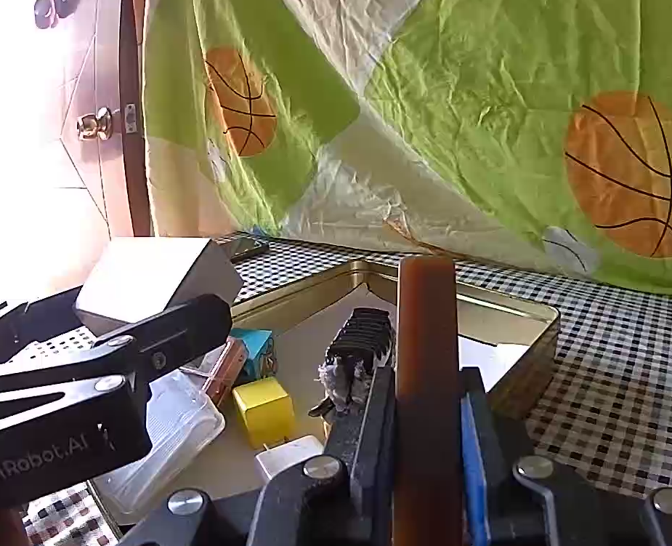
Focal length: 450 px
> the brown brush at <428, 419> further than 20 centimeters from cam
No
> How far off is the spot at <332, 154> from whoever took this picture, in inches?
21.4 inches
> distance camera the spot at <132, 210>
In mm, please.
776 millimeters
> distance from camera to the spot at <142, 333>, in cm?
12.3 centimeters
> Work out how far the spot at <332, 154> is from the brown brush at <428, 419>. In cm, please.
48.1 centimeters
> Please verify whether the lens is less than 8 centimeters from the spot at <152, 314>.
No
